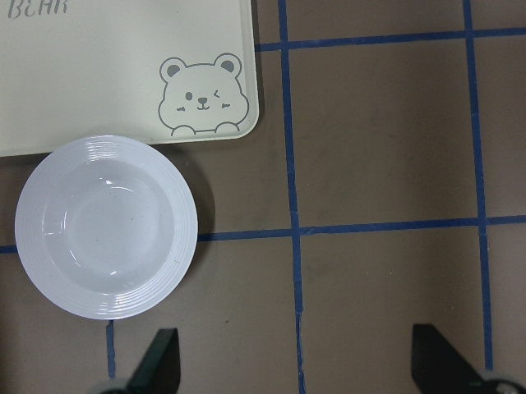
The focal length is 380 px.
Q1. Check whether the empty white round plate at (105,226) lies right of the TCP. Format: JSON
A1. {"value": false}

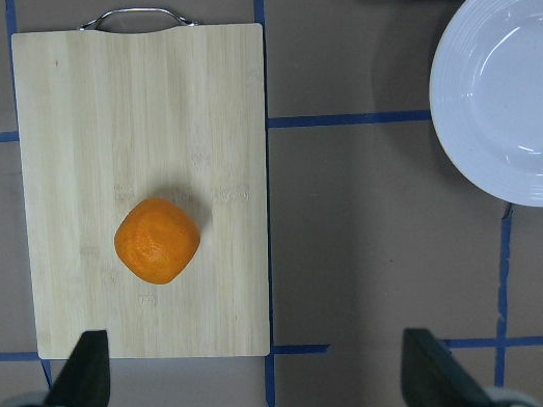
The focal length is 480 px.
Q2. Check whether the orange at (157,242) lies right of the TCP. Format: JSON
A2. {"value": false}

